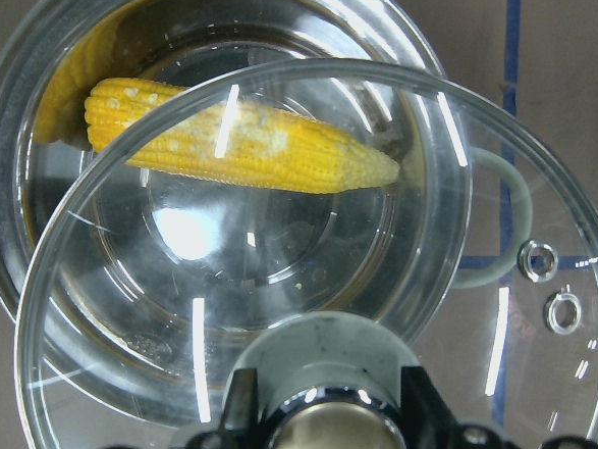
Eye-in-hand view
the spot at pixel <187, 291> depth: 0.30 metres
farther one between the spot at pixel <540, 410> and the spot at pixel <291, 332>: The spot at pixel <540, 410>
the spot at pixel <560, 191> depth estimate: 0.20 metres
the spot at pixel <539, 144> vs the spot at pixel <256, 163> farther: The spot at pixel <256, 163>
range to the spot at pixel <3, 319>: 0.37 metres
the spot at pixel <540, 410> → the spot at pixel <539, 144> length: 0.27 metres
